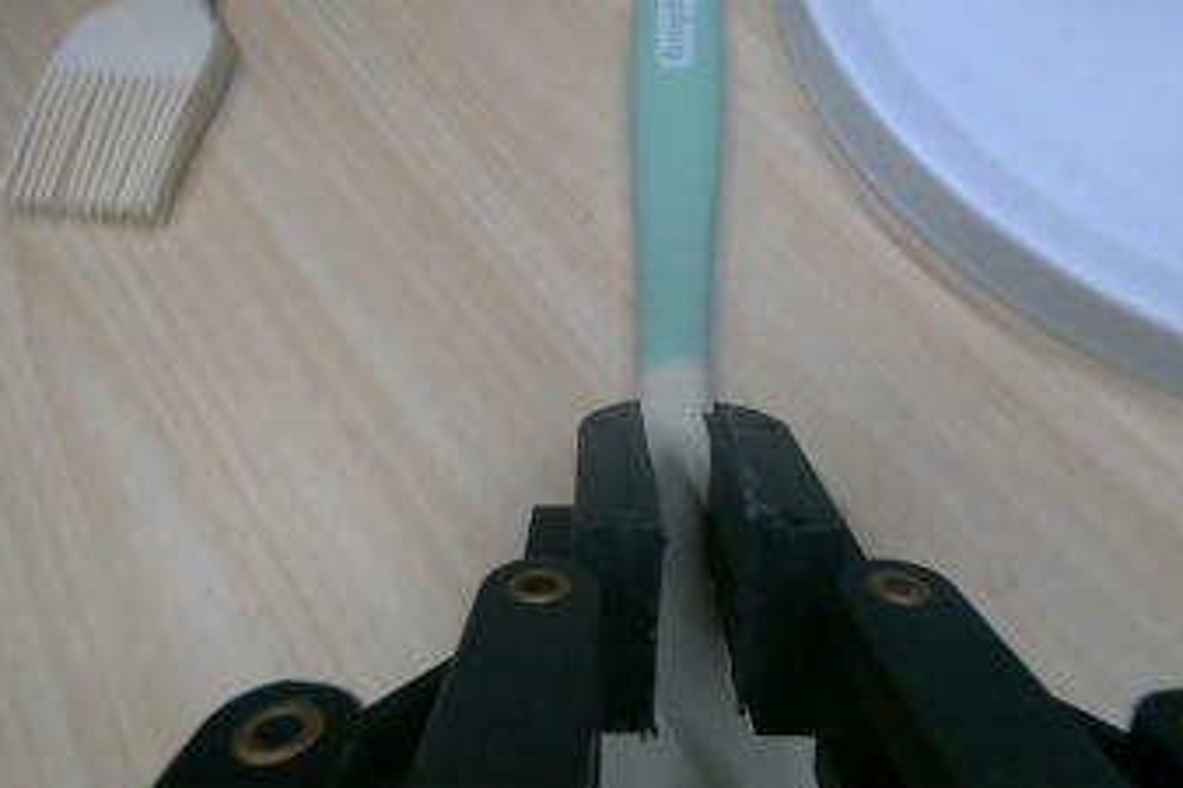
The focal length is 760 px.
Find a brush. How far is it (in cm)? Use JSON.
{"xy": [134, 78], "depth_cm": 14.6}
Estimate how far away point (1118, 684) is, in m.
0.105
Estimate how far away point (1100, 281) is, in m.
0.115
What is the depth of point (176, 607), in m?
0.113
